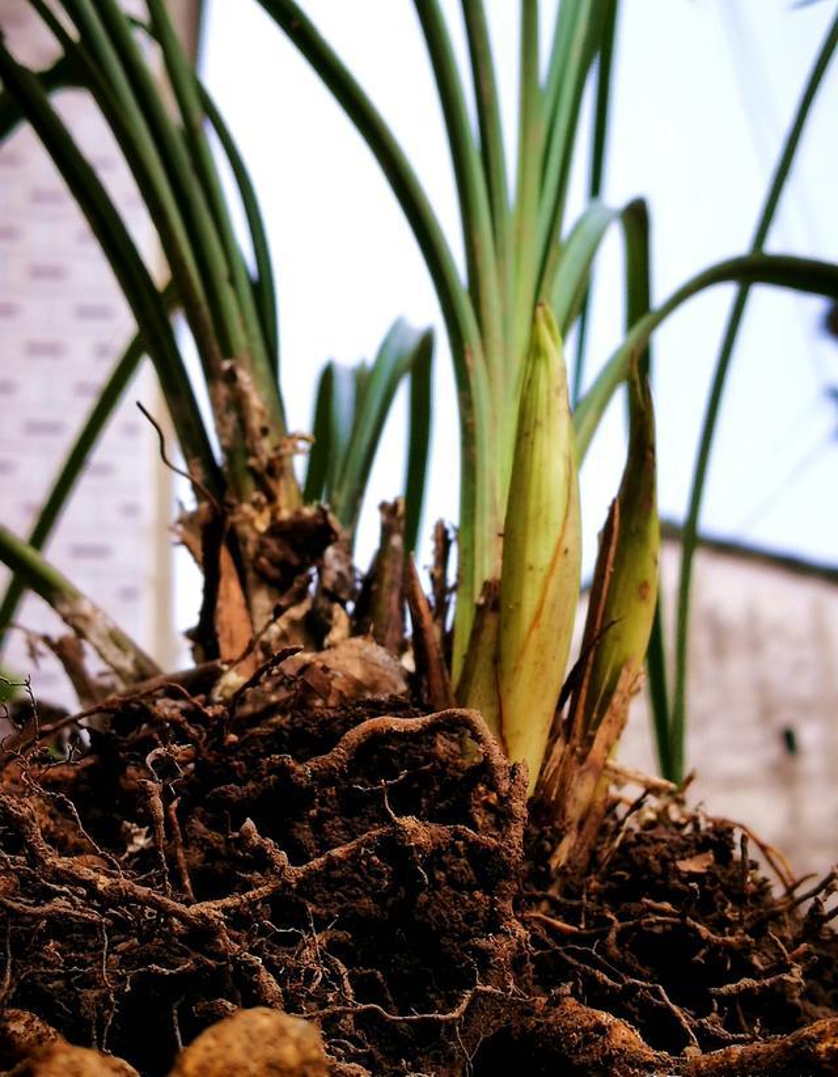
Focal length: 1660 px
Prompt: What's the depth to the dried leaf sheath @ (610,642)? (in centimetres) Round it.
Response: That's 26 centimetres.

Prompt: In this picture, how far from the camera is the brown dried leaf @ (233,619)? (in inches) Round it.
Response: It's about 11 inches away.

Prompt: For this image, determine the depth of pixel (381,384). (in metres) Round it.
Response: Estimated at 0.33 metres.

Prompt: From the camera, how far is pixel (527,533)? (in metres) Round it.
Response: It's roughly 0.25 metres from the lens.

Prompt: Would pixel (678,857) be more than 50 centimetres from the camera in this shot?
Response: no

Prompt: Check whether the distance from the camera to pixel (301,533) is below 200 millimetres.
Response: no

